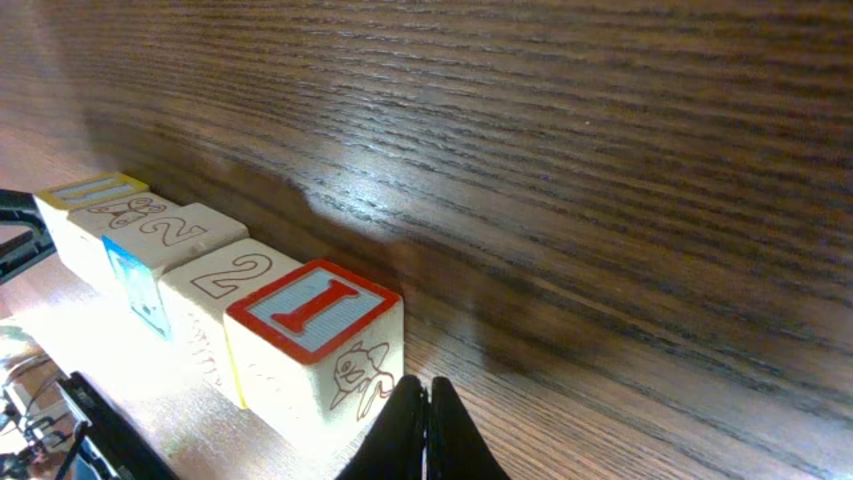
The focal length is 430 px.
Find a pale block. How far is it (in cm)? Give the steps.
Pixel: (220, 278)
Endpoints: (194, 363), (243, 240)
Size in the image = √((243 − 194)² + (363 − 240)²) = 132 px
Actual size ≈ 3.7 cm
Distance = focal length × actual size / size in the image = 430 × 3.7 / 132 = 12.1 cm
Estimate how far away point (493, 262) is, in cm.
8.5
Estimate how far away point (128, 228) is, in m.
0.133
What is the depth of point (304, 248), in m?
0.122
